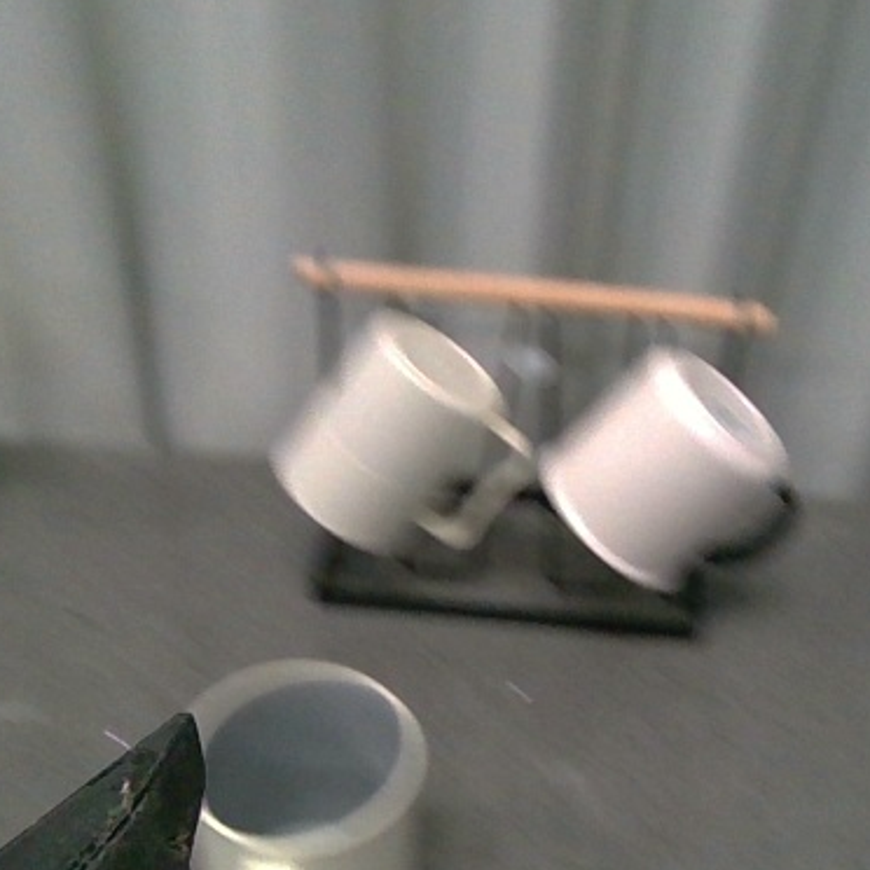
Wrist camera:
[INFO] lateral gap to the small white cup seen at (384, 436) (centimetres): left: 6.2
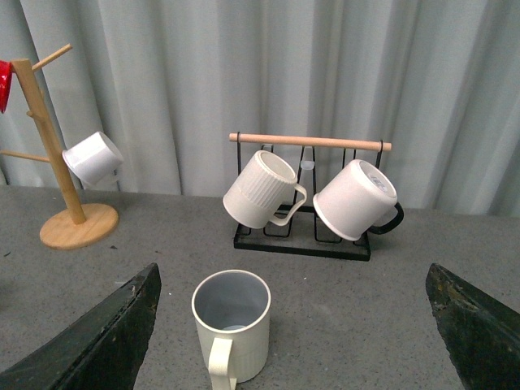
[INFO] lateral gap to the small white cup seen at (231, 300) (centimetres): left: 4.3
